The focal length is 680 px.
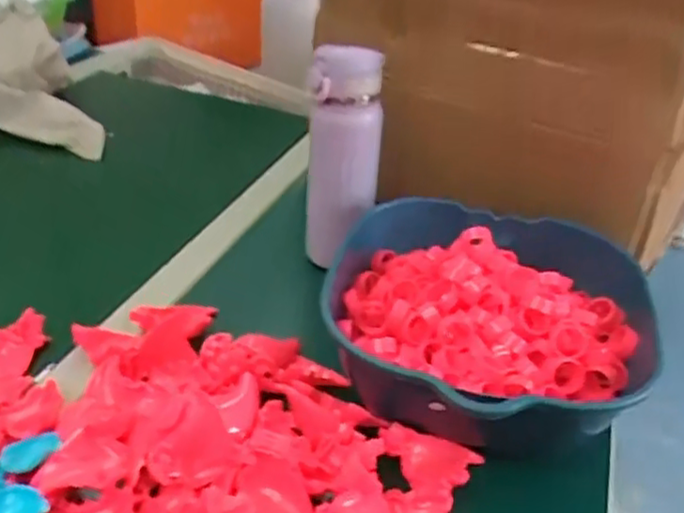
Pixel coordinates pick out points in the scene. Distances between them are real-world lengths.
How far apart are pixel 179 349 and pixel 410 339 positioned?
0.625 ft

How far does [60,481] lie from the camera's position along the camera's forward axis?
16.29 inches

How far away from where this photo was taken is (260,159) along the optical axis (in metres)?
1.165

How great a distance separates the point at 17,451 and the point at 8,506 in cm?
5.4

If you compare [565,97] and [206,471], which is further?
[565,97]

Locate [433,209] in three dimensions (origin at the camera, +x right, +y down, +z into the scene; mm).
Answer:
(87, -45, 646)

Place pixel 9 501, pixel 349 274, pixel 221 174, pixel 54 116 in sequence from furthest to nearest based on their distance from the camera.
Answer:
pixel 221 174 > pixel 54 116 > pixel 349 274 > pixel 9 501

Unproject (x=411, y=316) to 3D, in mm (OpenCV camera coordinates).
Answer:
(54, 47, 537)

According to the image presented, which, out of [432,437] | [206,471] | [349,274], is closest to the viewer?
[206,471]

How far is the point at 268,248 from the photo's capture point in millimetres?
708

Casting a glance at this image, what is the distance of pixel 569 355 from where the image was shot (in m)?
0.519

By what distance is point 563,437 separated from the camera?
1.645ft

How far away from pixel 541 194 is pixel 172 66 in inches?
57.44

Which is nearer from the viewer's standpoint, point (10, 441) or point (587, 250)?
point (10, 441)

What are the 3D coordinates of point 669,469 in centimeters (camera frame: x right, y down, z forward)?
(65.9, 42.9, 137.7)

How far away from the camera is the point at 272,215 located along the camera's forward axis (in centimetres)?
66.4

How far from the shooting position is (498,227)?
63.8cm

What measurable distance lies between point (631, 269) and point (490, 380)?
239 millimetres

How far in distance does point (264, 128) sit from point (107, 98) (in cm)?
27.7

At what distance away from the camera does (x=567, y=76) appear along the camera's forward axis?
0.629 metres

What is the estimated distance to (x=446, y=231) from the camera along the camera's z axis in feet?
2.150

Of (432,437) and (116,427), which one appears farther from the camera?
(432,437)

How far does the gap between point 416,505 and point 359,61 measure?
1.216 feet
